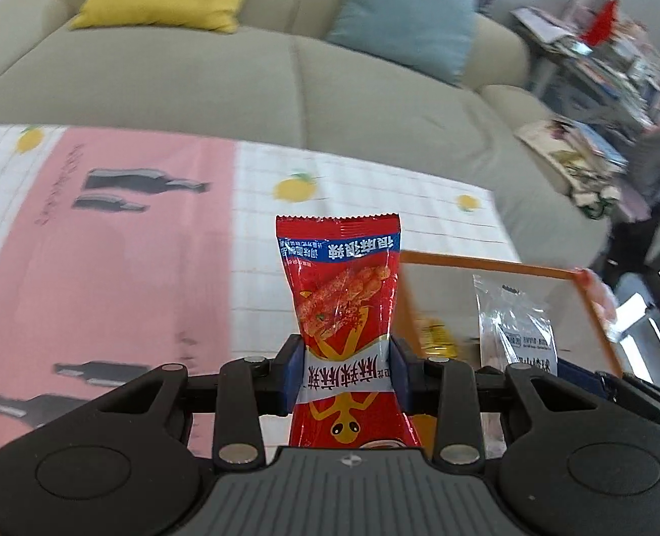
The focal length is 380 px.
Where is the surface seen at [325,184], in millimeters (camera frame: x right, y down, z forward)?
(-8, -128, 568)

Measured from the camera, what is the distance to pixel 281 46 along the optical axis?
0.89 m

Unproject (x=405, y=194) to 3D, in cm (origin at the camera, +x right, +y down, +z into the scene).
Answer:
(12.8, -12.5, 62.1)

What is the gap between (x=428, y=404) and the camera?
9.9cm

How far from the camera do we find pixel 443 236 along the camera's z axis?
58.4 cm

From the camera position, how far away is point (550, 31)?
43.23 inches

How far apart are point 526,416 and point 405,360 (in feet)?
0.17

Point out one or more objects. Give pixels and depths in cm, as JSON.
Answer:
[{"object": "spicy snack packet", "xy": [344, 317], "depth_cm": 15.2}, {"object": "tablecloth", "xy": [96, 281], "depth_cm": 34.8}]

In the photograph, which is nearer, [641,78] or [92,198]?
[92,198]

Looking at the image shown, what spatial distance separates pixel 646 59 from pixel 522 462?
2.11 meters

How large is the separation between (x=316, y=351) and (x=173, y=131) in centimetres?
53.5

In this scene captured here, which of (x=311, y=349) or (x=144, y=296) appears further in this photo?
(x=144, y=296)

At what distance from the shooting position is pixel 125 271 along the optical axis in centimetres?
36.8

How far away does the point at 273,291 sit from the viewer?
0.42 meters

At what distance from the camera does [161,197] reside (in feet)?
1.47

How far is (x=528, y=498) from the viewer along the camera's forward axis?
0.04 meters

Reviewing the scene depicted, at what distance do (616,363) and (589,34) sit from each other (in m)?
1.69

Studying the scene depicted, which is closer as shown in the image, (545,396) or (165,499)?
(165,499)
